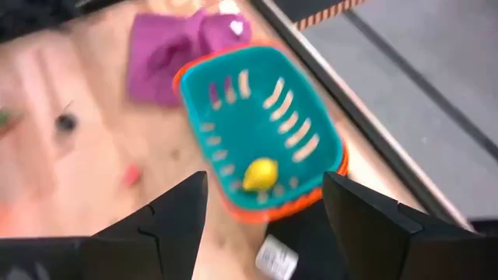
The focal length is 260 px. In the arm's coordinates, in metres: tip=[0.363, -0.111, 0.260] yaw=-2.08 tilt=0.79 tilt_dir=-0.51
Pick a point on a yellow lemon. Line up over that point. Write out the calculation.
Yellow lemon: at (261, 172)
Spot straight below the gripper: (254, 233)
Error right in the picture ≈ 0.011 m
Error up in the picture ≈ 0.082 m
Picture right, in the arm's axes = (cos(yaw), sin(yaw)) = (cos(-2.08), sin(-2.08)) = (-0.487, -0.873)
Picture up, in the arm's axes = (-sin(yaw), cos(yaw)) = (0.873, -0.487)
Move = error right × picture right + error up × picture up = 0.011 × (-0.487, -0.873) + 0.082 × (0.873, -0.487) = (0.066, -0.050) m
Target = tip + move = (0.363, -0.111) + (0.066, -0.050) = (0.429, -0.161) m
Distance to move = √(0.066² + (-0.050)²) = 0.083 m
Lined up before the move (within 0.02 m)? 0.083 ≥ 0.02, so no
